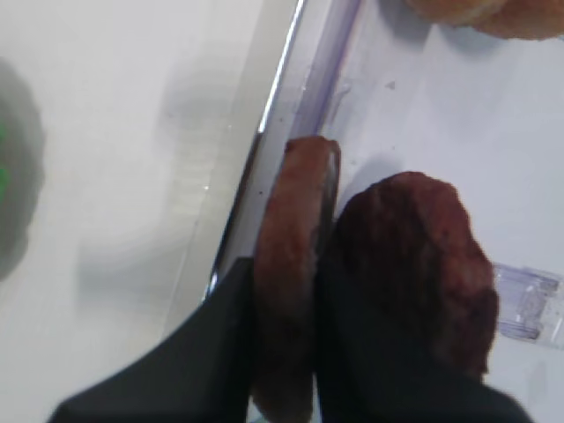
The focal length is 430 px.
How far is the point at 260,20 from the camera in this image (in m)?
0.173

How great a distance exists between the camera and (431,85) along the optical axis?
0.197 metres

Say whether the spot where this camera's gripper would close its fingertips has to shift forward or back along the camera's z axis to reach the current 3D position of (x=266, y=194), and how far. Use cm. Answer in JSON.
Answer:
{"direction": "forward", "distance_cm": 6.5}

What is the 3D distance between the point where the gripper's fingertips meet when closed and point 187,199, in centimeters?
7.2

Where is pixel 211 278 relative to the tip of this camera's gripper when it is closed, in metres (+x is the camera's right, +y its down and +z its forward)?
(-0.031, 0.009, 0.061)

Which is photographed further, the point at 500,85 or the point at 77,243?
the point at 500,85

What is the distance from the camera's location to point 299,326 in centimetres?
9.7

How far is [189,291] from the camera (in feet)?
0.601

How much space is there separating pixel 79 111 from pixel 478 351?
0.153 meters

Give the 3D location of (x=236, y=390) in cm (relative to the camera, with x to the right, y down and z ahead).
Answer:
(-0.7, 2.9, 6.6)

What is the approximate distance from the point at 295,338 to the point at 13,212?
4.90 inches

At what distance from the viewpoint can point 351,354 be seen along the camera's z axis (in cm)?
7.1

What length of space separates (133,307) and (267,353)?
99 mm

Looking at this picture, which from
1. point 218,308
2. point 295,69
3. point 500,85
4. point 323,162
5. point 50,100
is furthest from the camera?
point 500,85

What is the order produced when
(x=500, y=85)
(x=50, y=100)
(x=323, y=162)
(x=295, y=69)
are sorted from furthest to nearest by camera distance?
(x=500, y=85) → (x=295, y=69) → (x=50, y=100) → (x=323, y=162)

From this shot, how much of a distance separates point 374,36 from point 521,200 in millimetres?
112

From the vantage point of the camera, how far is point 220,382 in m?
0.063

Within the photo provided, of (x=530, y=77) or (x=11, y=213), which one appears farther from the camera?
(x=530, y=77)

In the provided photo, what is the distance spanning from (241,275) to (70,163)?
0.098 m

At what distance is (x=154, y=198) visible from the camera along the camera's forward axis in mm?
174

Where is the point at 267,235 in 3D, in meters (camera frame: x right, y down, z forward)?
(-0.004, 0.009, 0.100)

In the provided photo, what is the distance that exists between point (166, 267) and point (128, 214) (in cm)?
2.7

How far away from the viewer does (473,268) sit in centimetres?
11.0

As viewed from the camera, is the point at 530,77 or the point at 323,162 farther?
the point at 530,77

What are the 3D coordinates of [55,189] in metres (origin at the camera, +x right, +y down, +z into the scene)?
(-0.087, -0.003, 0.164)

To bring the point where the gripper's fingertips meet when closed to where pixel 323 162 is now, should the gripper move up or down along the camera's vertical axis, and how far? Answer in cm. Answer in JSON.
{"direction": "up", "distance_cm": 3.5}

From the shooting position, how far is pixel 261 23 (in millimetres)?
173
